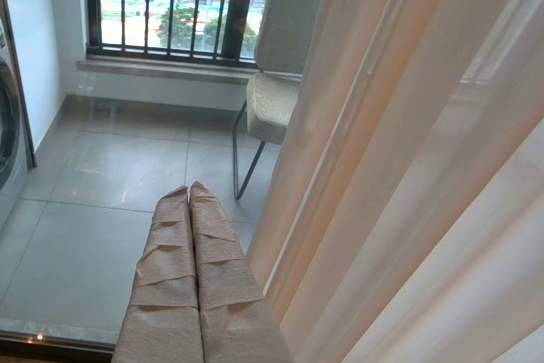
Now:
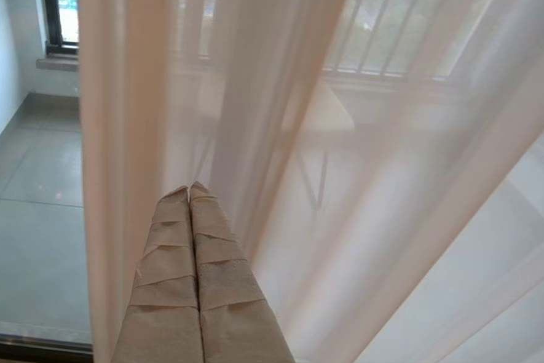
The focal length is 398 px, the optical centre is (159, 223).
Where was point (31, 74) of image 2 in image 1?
[71, 75]
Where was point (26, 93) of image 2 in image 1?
[65, 94]
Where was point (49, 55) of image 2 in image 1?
[89, 56]
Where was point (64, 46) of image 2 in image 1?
[104, 48]
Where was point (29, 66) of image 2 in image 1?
[69, 67]
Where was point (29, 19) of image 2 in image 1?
[73, 21]
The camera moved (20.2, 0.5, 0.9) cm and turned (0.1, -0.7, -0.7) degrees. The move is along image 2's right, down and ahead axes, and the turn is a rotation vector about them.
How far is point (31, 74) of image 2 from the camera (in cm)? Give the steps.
Same point in image 1: (71, 75)
Lens distortion: small
Without the rotation = (71, 75) rotated by (-0.1, 0.7, 0.7) degrees = (78, 75)
Disparity in x = 78 - 31 = 47 px
Pixels from centre = 78 - 159 = -81 px
Depth = (focal length * move right - pixels from centre * move ahead) / disparity = (398 * 20.2 - (-81) * 0.9) / 47 = (8039.6 - (-72.9)) / 47 = 8112.5 / 47 = 172.6 cm
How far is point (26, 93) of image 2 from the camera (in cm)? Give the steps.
Same point in image 1: (65, 94)
Lens distortion: small
Without the rotation = (65, 94) rotated by (-0.1, 0.7, 0.7) degrees = (72, 94)
Disparity in x = 72 - 26 = 46 px
Pixels from centre = 72 - 159 = -87 px
Depth = (focal length * move right - pixels from centre * move ahead) / disparity = (398 * 20.2 - (-87) * 0.9) / 46 = (8039.6 - (-78.3)) / 46 = 8117.9 / 46 = 176.5 cm
